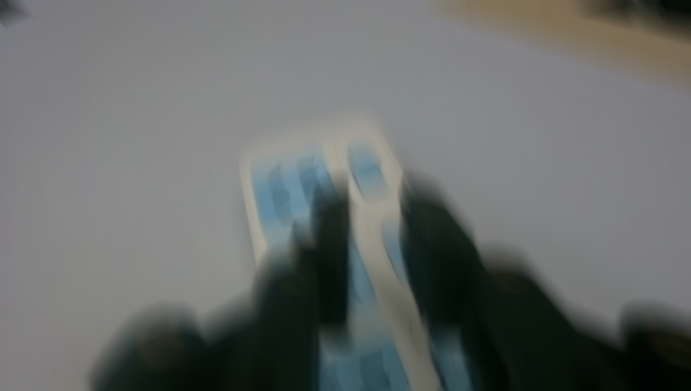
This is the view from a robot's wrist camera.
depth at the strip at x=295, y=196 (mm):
152
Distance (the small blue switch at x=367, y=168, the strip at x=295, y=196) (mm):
33
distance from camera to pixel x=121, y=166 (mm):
216
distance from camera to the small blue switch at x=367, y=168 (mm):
154
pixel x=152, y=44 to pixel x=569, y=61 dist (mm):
317
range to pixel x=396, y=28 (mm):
266
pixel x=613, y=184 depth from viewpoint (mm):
169
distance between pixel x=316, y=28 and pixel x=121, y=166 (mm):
175
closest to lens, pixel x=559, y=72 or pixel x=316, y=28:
pixel x=559, y=72
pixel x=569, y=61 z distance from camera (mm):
222
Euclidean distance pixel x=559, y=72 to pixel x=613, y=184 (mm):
87
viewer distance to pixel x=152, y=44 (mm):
297
